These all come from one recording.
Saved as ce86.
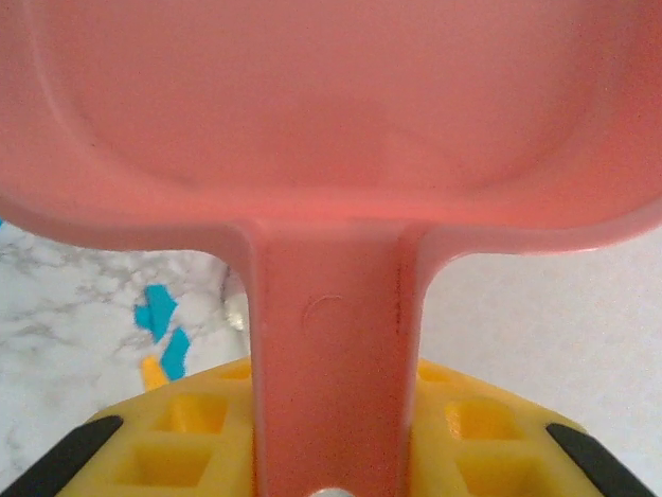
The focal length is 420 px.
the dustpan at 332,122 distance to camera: 8.8 centimeters
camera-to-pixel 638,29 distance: 8.0 centimeters
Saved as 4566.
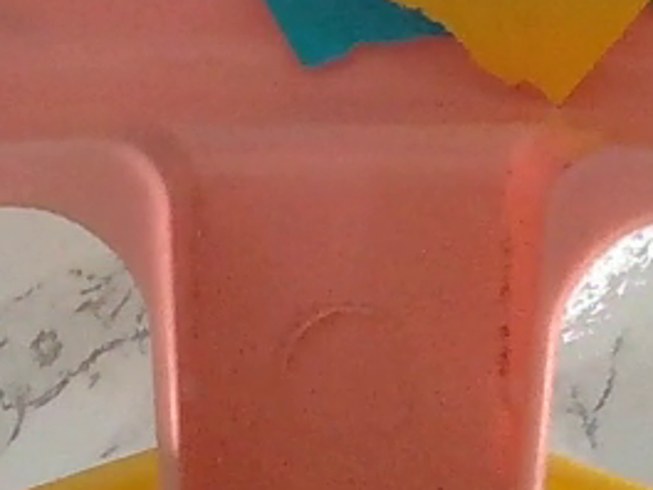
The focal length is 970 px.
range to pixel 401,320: 6.5 centimeters
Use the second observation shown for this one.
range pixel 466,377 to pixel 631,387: 7.2 centimeters
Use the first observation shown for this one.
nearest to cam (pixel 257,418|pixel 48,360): pixel 257,418
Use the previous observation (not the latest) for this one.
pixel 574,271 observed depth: 74.9 centimeters
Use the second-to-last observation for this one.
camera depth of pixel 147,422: 7.0 centimeters
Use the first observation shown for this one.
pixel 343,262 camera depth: 6.4 centimeters
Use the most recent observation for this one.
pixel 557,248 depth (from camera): 6.1 centimeters
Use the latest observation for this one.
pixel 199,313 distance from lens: 6.5 centimeters
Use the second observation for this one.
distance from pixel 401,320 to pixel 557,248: 1.1 centimeters
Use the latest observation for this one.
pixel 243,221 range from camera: 6.3 centimeters
